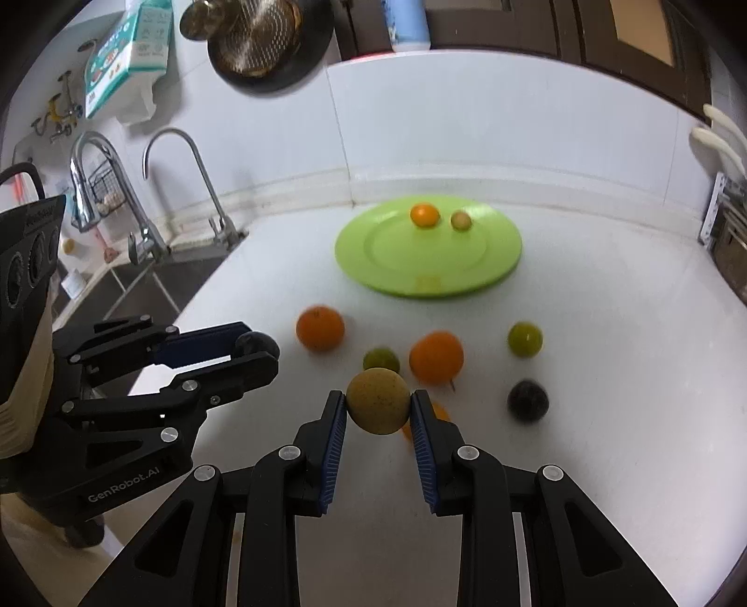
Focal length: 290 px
Which is the narrower of the two in the real world, the small orange fruit at (320, 327) or the brownish-yellow round fruit at (377, 395)?
the brownish-yellow round fruit
Using the green plate at (392, 256) as the origin, is the brownish-yellow round fruit at (377, 395) up or down along the image's vertical axis?
down
Is the green plate at (392, 256) down or up from the green fruit at (379, 357), going by the image?
up
in terms of distance from the camera, is the green plate at (392, 256) farther or closer than the green fruit at (379, 357)?
farther
Does the green plate at (392, 256) have to move farther from or closer to the camera to get to the brownish-yellow round fruit at (377, 395)?
closer
